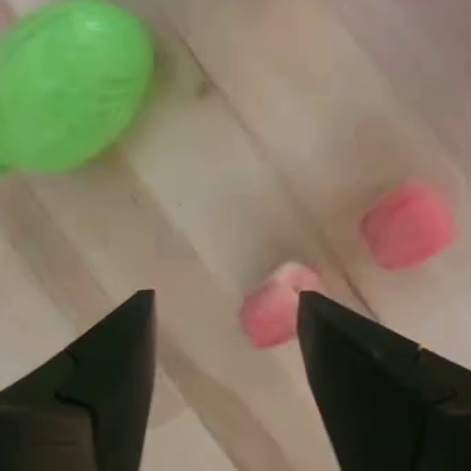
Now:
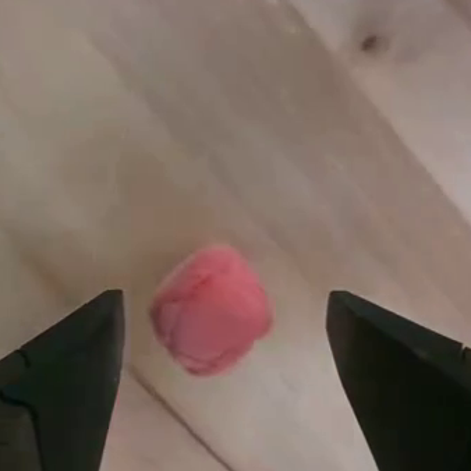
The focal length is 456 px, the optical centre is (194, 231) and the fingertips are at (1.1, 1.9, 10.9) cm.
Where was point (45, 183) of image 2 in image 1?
[301, 133]
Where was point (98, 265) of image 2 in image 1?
[330, 191]
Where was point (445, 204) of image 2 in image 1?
out of view
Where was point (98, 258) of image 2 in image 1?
[330, 186]
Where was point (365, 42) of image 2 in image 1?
out of view
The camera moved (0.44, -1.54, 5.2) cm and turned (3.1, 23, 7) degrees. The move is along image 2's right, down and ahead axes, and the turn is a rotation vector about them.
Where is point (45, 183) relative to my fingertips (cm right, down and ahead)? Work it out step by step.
Match in image 1: (301, 133)
Lens distortion: small
Corrected for the turn = (301, 133) rotated by (-3.1, -23, -7) degrees = (104, 159)
Parallax in x = 104 - 45 = 59 px
Pixels from centre = 104 - 194 = -90 px
Depth = (focal length * move right - pixels from centre * move ahead) / parallax = (456 * 0.44 - (-90) * 5.2) / 59 = (200.64 - (-468)) / 59 = 668.64 / 59 = 11.3 cm
Right of the camera = (x - centre x) * depth / focal length = (45 - 194) * 11.3 / 456 = -3.7 cm
Down from the camera = (y - centre y) * depth / focal length = (183 - 231) * 11.3 / 456 = -1.2 cm
From the fingertips = (right, down, depth) - fingertips = (-3.7, -1.2, 11.3) - (1.1, 1.9, 10.9) = (-4.8, -3.1, 0.4) cm
Between the fingers? no
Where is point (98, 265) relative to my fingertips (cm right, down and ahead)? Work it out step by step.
Match in image 1: (330, 191)
Lens distortion: small
Corrected for the turn = (330, 191) rotated by (-3.1, -23, -7) degrees = (139, 212)
Parallax in y = 212 - 265 = -53 px
Pixels from centre = 212 - 231 = -19 px
Depth = (focal length * move down - pixels from centre * move ahead) / parallax = (456 * (-1.54) - (-19) * 5.2) / (-53) = (-702.24 - (-98.8)) / (-53) = -603.44 / (-53) = 11.4 cm
Right of the camera = (x - centre x) * depth / focal length = (98 - 194) * 11.4 / 456 = -2.4 cm
Down from the camera = (y - centre y) * depth / focal length = (265 - 231) * 11.4 / 456 = 0.9 cm
From the fingertips = (right, down, depth) - fingertips = (-2.4, 0.9, 11.4) - (1.1, 1.9, 10.9) = (-3.5, -1.0, 0.5) cm
Between the fingers? maybe
